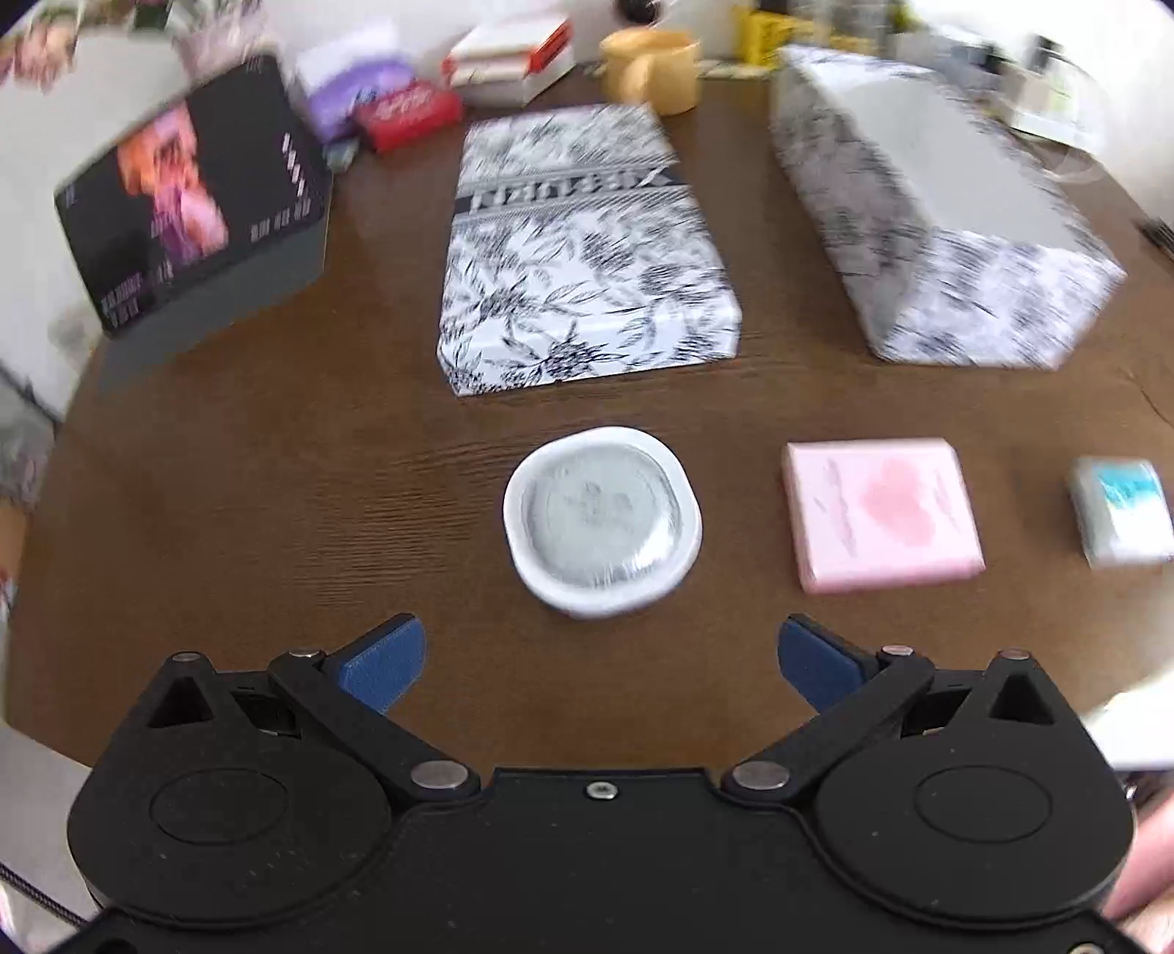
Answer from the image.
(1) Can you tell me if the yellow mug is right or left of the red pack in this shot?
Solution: right
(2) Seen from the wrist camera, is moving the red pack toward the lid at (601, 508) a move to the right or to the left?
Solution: right
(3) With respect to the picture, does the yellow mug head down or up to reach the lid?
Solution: down
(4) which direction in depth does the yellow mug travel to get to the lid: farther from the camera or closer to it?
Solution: closer
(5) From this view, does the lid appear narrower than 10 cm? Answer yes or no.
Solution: Yes
